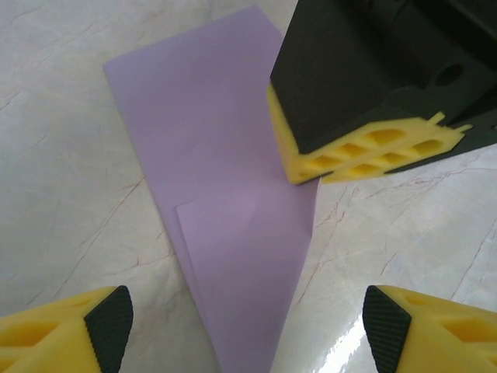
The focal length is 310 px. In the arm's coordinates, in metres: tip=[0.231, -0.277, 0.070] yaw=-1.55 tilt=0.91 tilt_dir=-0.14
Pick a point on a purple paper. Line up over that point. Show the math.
Purple paper: at (189, 91)
Where the gripper would land: (222, 311)
Error right in the image ≈ -0.024 m
Error up in the image ≈ 0.123 m
Image right, in the arm's axes = (cos(yaw), sin(yaw)) = (cos(-1.55), sin(-1.55)) = (0.021, -1.000)
Image up, in the arm's axes = (-sin(yaw), cos(yaw)) = (1.000, 0.021)
Move = error right * image right + error up * image up = -0.024 * (0.021, -1.000) + 0.123 * (1.000, 0.021) = (0.122, 0.027) m
New position = tip + move = (0.231, -0.277) + (0.122, 0.027) = (0.353, -0.250) m
Distance to move = sqrt(0.122^2 + 0.027^2) = 0.125 m
Lined up before moving (within 0.02 m)? 0.125 >= 0.02, so no
